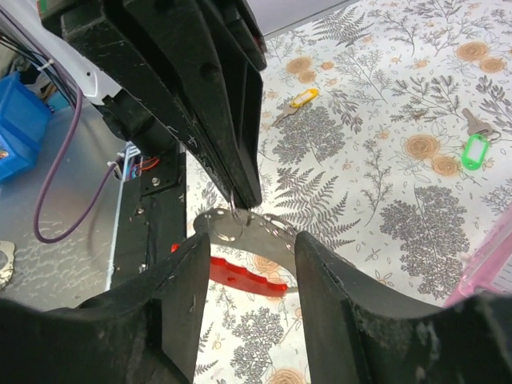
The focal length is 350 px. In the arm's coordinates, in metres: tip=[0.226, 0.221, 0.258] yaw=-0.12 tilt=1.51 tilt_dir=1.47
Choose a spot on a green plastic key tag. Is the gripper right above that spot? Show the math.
Green plastic key tag: at (478, 143)
Going straight down, the gripper lands at: (344, 355)
Error right in the picture ≈ 0.190 m
Error up in the picture ≈ 0.213 m
Picture right, in the arm's axes = (cos(yaw), sin(yaw)) = (cos(-0.12), sin(-0.12)) = (0.993, -0.120)
Picture up, in the arm's axes = (-sin(yaw), cos(yaw)) = (0.120, 0.993)
Move = error right * picture right + error up * picture up = 0.190 * (0.993, -0.120) + 0.213 * (0.120, 0.993) = (0.214, 0.189) m
Goal = tip + move = (0.226, 0.221) + (0.214, 0.189) = (0.440, 0.410) m
Distance to move = sqrt(0.214^2 + 0.189^2) = 0.286 m
Lined up (within 0.02 m)? 0.286 >= 0.02, so no
